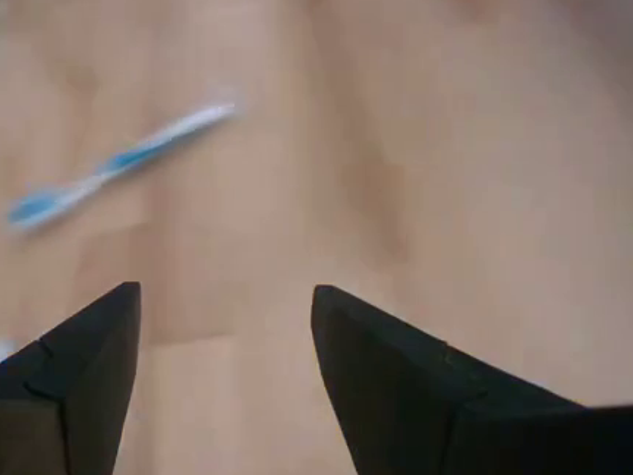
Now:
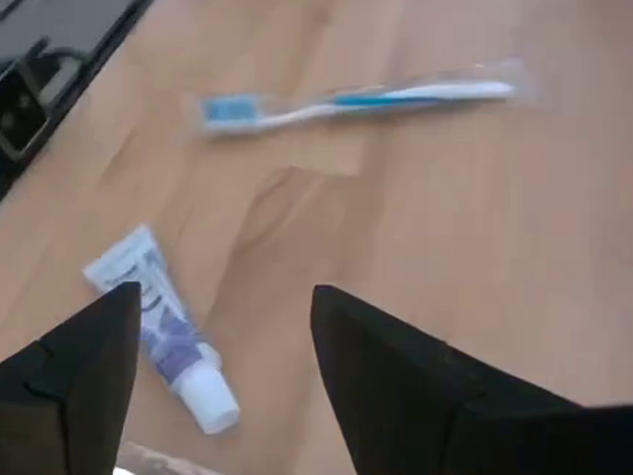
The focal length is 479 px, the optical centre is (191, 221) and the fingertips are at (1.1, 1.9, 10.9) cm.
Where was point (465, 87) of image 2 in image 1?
[201, 117]
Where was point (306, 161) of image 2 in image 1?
[104, 225]
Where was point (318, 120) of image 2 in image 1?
[106, 186]
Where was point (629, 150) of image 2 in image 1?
[312, 133]
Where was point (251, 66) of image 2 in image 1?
[43, 156]
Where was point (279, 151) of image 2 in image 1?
[83, 224]
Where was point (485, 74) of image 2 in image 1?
[212, 101]
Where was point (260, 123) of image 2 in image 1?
[63, 206]
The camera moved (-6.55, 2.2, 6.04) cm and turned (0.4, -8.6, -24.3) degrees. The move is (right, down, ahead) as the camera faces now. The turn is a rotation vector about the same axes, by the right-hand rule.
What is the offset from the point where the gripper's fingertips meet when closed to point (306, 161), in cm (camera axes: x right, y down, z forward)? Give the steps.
Match in image 1: (104, 225)
Lens distortion: small
With the camera's turn undone = (104, 225) rotated by (-0.4, 8.6, 24.3) degrees = (180, 207)
Parallax in x = 180 - 306 = -126 px
Pixels from centre = 180 - 191 = -11 px
Depth = (focal length * move right - pixels from centre * move ahead) / parallax = (479 * (-6.55) - (-11) * 6.04) / (-126) = (-3137.45 - (-66.44)) / (-126) = -3071.01 / (-126) = 24.4 cm
Right of the camera = (x - centre x) * depth / focal length = (306 - 191) * 24.4 / 479 = 5.9 cm
Down from the camera = (y - centre y) * depth / focal length = (161 - 221) * 24.4 / 479 = -3.1 cm
Offset = (right, down, depth) - fingertips = (5.9, -3.1, 24.4) - (1.1, 1.9, 10.9) = (4.8, -5.0, 13.5) cm
If I closed now, would that point be between the fingertips? no
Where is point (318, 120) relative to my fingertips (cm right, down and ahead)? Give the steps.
Match in image 1: (106, 186)
Lens distortion: small
With the camera's turn undone = (106, 186) rotated by (-0.4, 8.6, 24.3) degrees = (198, 173)
Parallax in x = 198 - 318 = -120 px
Pixels from centre = 198 - 191 = 7 px
Depth = (focal length * move right - pixels from centre * move ahead) / parallax = (479 * (-6.55) - 7 * 6.04) / (-120) = (-3137.45 - 42.28) / (-120) = -3179.73 / (-120) = 26.5 cm
Right of the camera = (x - centre x) * depth / focal length = (318 - 191) * 26.5 / 479 = 7.0 cm
Down from the camera = (y - centre y) * depth / focal length = (120 - 221) * 26.5 / 479 = -5.6 cm
Offset = (right, down, depth) - fingertips = (7.0, -5.6, 26.5) - (1.1, 1.9, 10.9) = (5.9, -7.5, 15.6) cm
If I closed now, would that point be between the fingertips? no
